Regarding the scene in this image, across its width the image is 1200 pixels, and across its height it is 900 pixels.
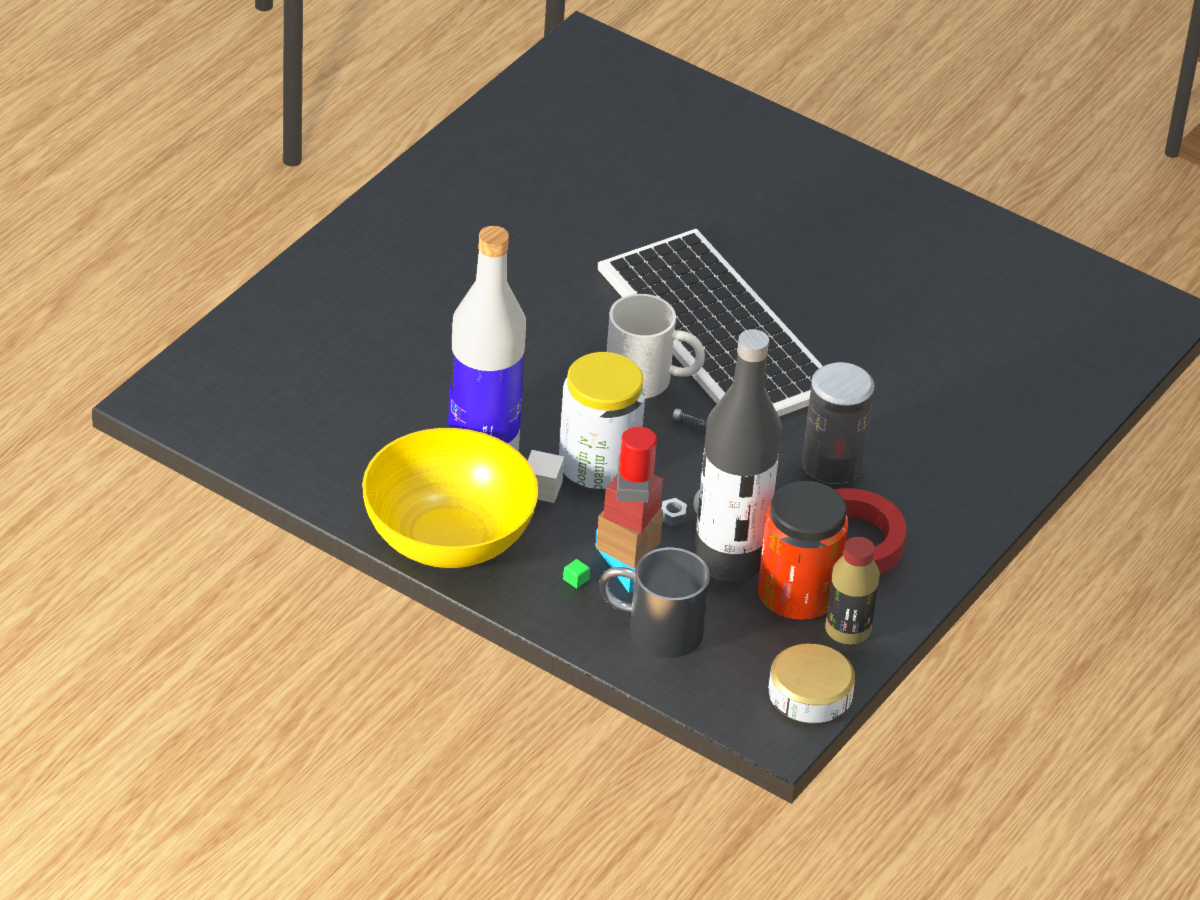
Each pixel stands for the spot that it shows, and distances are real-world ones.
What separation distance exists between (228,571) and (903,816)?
37.50 inches

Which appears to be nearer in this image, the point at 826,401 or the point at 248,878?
the point at 826,401

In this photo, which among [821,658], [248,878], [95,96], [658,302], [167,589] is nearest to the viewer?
[821,658]

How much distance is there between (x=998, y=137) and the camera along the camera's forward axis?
19.999 feet

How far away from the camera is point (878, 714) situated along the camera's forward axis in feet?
17.069

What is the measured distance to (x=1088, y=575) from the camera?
5413 millimetres

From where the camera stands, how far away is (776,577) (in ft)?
13.542

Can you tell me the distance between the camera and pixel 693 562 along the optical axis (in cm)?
410.8

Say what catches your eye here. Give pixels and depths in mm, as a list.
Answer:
- bottle (853, 593): 4090 mm
- can (811, 683): 4047 mm

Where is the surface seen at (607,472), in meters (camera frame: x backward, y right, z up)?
(-4.264, 0.008, -0.024)

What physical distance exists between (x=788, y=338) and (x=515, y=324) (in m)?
0.410

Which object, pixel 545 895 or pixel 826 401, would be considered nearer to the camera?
pixel 826 401

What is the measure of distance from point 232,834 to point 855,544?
121.5 centimetres

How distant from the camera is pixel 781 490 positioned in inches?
162.04

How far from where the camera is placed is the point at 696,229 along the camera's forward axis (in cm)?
459.0

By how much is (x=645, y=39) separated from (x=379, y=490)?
2141 millimetres

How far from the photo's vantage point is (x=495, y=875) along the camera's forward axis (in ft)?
16.293

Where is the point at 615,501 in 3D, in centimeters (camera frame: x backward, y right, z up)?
(-412.7, 1.6, -5.2)
